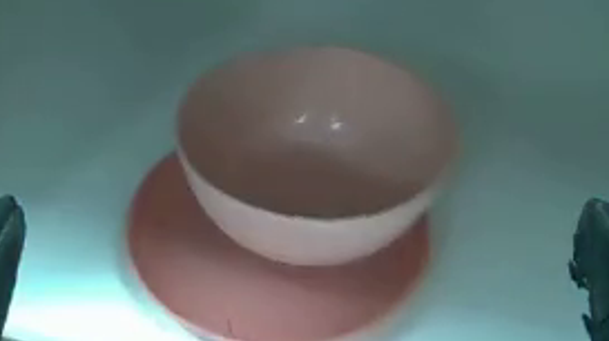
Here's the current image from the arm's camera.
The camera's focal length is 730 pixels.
What depth does the camera see the spot at pixel 130,324 at? About 0.379m.
Estimate depth: the bowl near 317,150. About 0.435m.
Judging by depth only, is the spot at pixel 540,50 nearer to the viewer than the spot at pixel 306,63? No.
Estimate, in the real 3D scene, the distance from the bowl near 317,150 to the spot at pixel 130,324. About 0.148m.
Which is the more distant of the spot at pixel 384,223 and the spot at pixel 168,101? The spot at pixel 168,101.
what is distance between the spot at pixel 306,63 and the spot at pixel 168,101 About 0.119m.
which of the spot at pixel 248,215 and the spot at pixel 146,199 does the camera see from farther away The spot at pixel 146,199.
What is the Euclidean distance between the spot at pixel 146,199 and the spot at pixel 384,223? About 0.151m.
